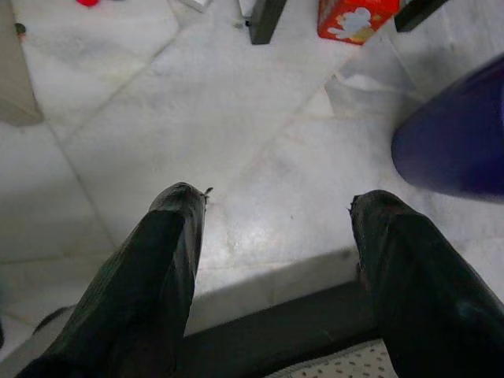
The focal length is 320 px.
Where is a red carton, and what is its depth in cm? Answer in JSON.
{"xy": [350, 21], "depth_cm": 64.9}
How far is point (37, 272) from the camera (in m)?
0.555
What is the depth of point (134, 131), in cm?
61.6
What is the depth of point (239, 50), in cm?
67.1
